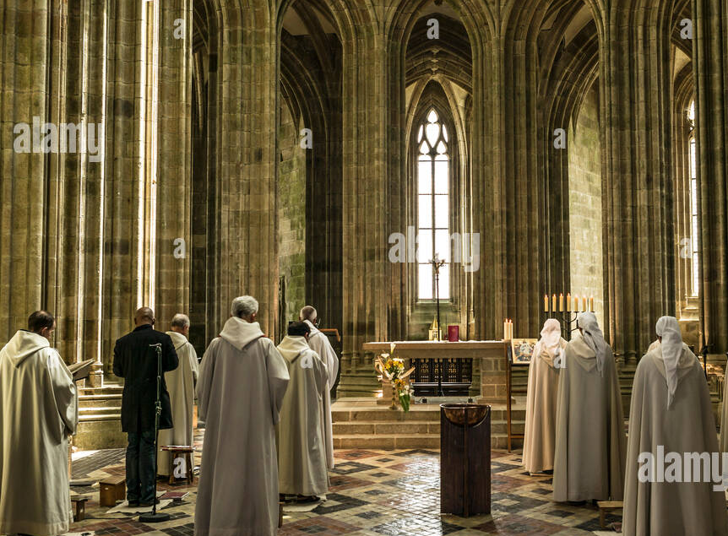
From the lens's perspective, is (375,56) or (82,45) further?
(375,56)

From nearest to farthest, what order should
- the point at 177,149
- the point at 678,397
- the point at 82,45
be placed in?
1. the point at 678,397
2. the point at 82,45
3. the point at 177,149

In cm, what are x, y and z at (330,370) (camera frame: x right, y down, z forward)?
(-34, 108, 840)

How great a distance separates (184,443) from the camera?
8800 mm

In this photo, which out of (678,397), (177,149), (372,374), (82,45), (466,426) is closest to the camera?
(678,397)

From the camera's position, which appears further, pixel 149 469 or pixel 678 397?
pixel 149 469

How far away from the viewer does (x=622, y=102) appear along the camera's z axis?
16.3m

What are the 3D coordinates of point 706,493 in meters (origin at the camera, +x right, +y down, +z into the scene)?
(2.37, 1.56, 5.30)

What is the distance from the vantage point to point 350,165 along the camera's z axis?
17.8 meters

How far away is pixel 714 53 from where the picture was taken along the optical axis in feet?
44.6

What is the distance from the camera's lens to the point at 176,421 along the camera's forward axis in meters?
8.65

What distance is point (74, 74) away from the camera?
36.6 feet

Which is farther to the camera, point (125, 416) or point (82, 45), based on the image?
point (82, 45)

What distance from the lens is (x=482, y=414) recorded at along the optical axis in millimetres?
6618

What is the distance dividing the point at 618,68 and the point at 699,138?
348 cm

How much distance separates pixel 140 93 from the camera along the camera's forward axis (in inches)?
477

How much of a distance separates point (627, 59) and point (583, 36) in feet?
17.7

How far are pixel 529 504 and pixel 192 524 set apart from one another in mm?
2962

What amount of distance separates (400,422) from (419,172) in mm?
14637

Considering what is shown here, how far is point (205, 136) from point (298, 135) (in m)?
3.12

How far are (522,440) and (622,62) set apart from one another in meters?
9.34

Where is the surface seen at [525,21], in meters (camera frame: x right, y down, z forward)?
(3.58, -5.44, 17.46)

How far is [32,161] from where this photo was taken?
965cm
